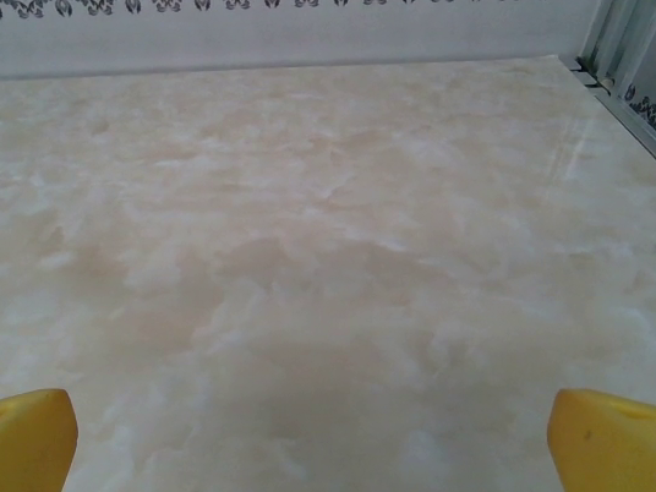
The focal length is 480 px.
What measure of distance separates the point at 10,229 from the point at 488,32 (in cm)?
41.4

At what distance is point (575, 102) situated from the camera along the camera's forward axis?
366mm

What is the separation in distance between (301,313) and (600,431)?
155mm

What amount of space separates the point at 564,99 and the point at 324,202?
219 millimetres

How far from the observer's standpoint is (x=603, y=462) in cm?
8.1

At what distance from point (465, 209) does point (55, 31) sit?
37.9 centimetres

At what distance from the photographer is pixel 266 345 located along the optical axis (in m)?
0.213

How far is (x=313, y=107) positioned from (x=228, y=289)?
18.0cm

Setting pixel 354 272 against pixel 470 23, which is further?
pixel 470 23

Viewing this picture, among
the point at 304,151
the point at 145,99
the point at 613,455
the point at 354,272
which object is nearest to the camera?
the point at 613,455

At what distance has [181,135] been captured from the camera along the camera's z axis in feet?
1.088

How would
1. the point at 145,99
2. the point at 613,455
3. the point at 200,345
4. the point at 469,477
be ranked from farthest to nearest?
the point at 145,99
the point at 200,345
the point at 469,477
the point at 613,455

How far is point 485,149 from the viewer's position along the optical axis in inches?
12.61

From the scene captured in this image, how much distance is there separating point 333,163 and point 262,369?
15.1 cm

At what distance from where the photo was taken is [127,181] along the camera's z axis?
0.966 feet

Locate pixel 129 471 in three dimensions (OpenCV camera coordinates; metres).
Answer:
(-0.073, 0.083, 0.175)

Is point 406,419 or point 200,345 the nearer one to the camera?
point 406,419

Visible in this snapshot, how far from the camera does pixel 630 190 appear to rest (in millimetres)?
292

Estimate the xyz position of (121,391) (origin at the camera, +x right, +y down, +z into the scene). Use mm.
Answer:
(-85, 60, 197)

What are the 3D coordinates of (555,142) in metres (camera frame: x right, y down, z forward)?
(0.153, -0.070, 0.327)

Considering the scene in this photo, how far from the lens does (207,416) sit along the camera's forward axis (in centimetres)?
19.0

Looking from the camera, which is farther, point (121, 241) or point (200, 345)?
point (121, 241)

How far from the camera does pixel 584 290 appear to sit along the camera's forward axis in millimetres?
237
